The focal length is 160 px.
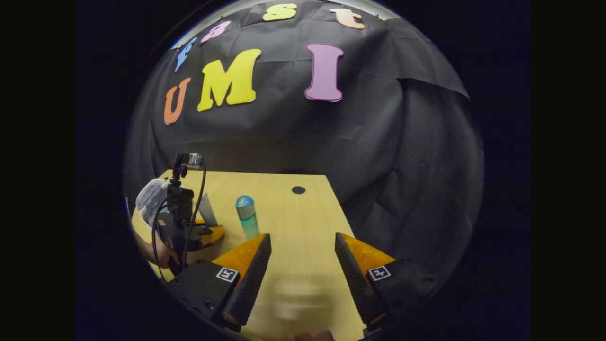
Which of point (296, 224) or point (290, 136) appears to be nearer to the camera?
point (296, 224)

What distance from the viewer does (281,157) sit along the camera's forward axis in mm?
755

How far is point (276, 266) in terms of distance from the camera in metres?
0.32

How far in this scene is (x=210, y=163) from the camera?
0.74 meters

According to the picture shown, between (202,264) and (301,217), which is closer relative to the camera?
(202,264)

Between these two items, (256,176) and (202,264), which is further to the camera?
(256,176)

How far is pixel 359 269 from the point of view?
84mm

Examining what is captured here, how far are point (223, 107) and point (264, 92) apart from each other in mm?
218

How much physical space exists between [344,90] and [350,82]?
0.06m

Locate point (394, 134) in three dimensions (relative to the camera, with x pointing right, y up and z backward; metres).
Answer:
(0.514, 0.315, -0.715)

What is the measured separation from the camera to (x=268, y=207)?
545mm

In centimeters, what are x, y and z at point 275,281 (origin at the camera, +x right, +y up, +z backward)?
(-5.6, -24.0, -27.7)

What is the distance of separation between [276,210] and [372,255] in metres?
0.46

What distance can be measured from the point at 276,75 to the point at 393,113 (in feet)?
2.06

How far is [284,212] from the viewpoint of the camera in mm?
526

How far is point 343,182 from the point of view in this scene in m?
0.86

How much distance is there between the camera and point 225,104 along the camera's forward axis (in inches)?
23.14

